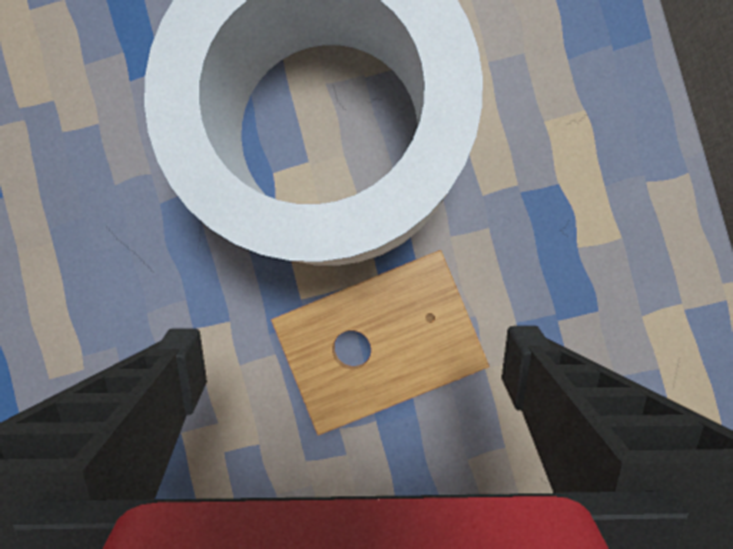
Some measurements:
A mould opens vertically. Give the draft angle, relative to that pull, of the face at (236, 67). 0 degrees
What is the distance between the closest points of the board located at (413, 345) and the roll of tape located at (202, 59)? 0.8 cm
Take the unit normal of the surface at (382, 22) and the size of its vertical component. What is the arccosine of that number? 90 degrees
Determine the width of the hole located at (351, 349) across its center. 1.6 cm
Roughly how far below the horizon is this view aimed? 87 degrees
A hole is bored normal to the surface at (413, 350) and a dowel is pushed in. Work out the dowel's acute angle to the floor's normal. 0 degrees
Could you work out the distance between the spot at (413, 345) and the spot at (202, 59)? 13.0 cm
